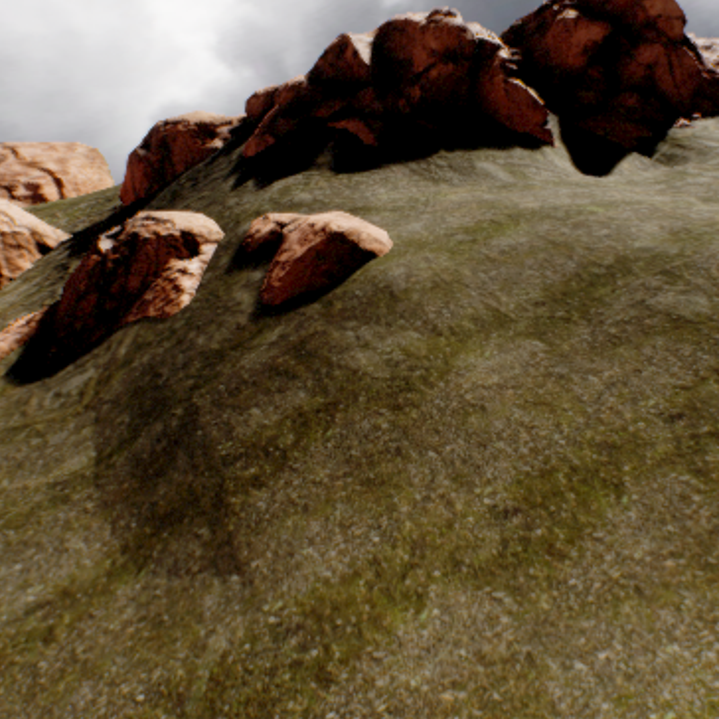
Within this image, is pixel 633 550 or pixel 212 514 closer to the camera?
pixel 633 550

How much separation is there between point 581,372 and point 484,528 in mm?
3352

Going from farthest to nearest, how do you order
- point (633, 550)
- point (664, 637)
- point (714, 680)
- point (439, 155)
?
point (439, 155), point (633, 550), point (664, 637), point (714, 680)

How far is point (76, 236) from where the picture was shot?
32.4 meters

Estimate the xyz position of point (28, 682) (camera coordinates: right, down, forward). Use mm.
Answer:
(-3957, 3841, 9073)

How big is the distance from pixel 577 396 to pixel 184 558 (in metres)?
6.22

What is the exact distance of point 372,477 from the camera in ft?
31.2

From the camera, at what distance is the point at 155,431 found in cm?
1252

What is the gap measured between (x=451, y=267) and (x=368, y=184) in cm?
666

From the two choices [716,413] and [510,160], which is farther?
[510,160]

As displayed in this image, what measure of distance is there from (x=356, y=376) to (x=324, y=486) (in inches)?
88.0

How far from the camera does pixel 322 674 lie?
7447 millimetres

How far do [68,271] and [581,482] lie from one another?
2425 cm

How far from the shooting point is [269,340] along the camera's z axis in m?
12.9

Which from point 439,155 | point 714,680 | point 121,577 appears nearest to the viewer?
point 714,680

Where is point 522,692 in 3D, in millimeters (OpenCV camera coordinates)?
(1697, 3306, 6820)

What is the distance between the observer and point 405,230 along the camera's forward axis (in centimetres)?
1514

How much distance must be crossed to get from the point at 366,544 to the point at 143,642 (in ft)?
9.57

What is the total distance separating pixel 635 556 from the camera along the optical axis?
777cm

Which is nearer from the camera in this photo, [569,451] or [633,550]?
[633,550]

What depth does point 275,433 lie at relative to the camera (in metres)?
10.8

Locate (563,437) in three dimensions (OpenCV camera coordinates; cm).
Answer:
(307, 113, 936)

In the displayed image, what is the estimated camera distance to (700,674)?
6522mm
